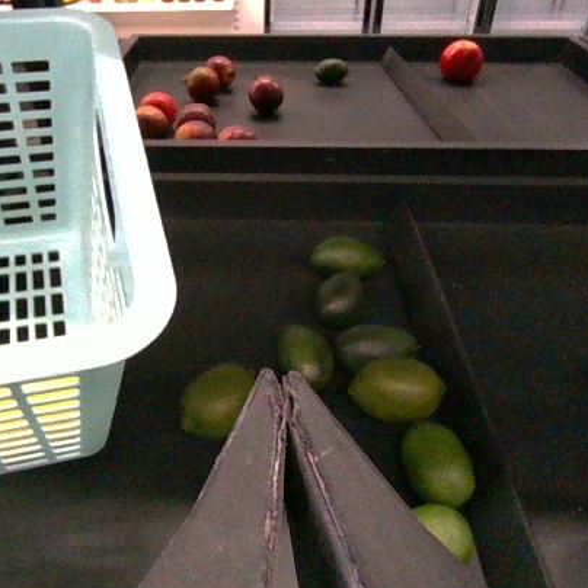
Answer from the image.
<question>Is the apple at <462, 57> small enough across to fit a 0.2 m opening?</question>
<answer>Yep</answer>
